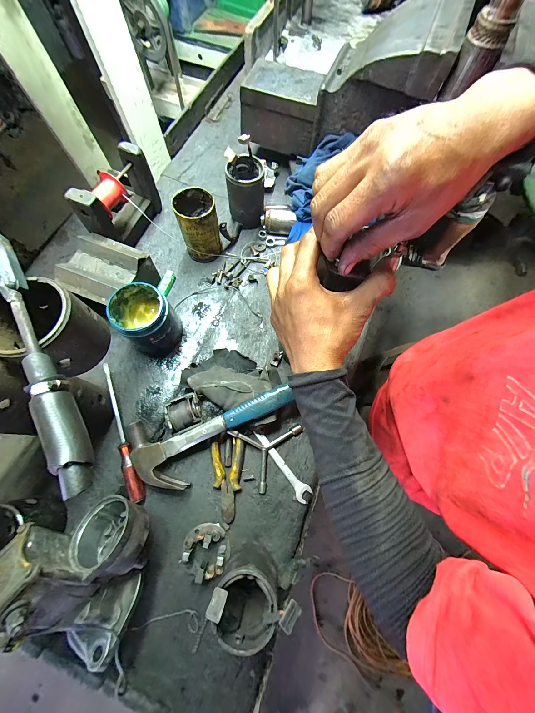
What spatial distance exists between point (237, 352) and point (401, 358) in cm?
34.2

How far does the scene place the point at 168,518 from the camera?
1.364ft

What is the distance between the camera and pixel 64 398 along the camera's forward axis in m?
0.223

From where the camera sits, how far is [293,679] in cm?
97.2

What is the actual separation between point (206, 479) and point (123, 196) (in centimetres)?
52.8

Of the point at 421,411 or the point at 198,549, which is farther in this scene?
the point at 198,549

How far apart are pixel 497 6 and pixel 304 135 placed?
0.319 m

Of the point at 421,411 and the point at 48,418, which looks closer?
the point at 48,418

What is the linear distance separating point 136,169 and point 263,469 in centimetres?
59.6

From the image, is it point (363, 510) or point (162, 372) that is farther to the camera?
point (162, 372)

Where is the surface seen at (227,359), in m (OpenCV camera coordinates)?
(-0.074, 0.005, 0.477)

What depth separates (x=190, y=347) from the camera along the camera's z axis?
1.622 ft

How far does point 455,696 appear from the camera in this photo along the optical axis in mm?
162

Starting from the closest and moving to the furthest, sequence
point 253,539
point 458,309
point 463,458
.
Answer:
point 463,458
point 253,539
point 458,309

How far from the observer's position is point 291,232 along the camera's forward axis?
55.5cm

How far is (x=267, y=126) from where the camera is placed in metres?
0.568

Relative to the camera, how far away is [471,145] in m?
0.162

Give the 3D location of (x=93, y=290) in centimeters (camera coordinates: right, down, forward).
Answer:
(-29.2, -11.0, 43.2)

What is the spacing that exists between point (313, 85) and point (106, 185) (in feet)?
1.470

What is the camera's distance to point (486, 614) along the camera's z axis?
0.558ft

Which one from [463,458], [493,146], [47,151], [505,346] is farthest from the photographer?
[47,151]

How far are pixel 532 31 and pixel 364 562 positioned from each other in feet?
2.321

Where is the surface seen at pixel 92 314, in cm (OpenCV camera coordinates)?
(-20.5, -5.0, 30.2)
